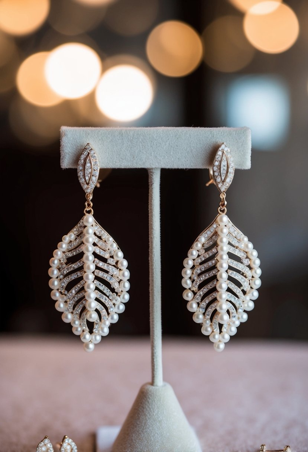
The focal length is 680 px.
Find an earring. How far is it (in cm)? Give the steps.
Pixel: (93, 268)
Endpoints: (88, 143), (90, 351)
Apparent size = sqrt((90 - 88)^2 + (351 - 143)^2) = 208 px
Physical size: about 6.0 cm
Depth = focal length * physical size / apparent size = 680 * 6.0 / 208 = 19.6 cm
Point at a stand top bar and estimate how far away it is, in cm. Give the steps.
Pixel: (155, 147)
Endpoints: (60, 147), (250, 147)
Apparent size = 250 - 60 = 190 px
Physical size: about 5.5 cm
Depth = focal length * physical size / apparent size = 680 * 5.5 / 190 = 19.7 cm
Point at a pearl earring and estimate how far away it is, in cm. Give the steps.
Pixel: (214, 264)
Endpoints: (218, 351), (223, 142)
Apparent size = sqrt((223 - 218)^2 + (351 - 142)^2) = 209 px
Physical size: about 6.0 cm
Depth = focal length * physical size / apparent size = 680 * 6.0 / 209 = 19.5 cm
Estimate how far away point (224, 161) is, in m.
0.195
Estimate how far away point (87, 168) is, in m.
0.196
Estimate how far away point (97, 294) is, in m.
0.198
